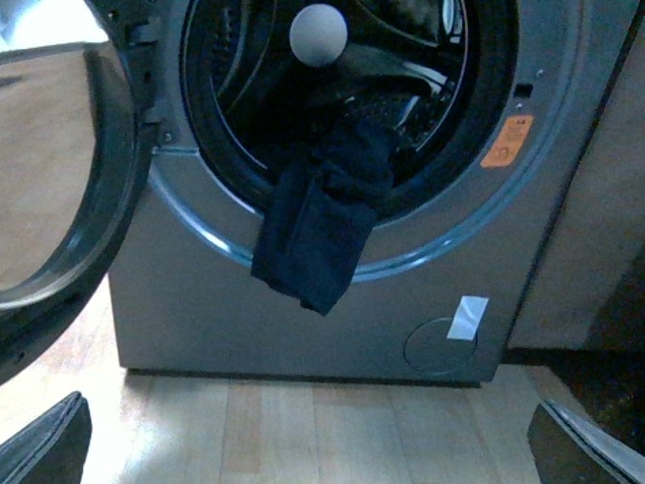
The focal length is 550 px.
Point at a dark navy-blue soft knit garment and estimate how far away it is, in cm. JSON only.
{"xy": [321, 232], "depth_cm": 72.7}
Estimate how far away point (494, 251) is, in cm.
78.4
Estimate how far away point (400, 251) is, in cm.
79.1
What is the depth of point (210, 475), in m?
0.778
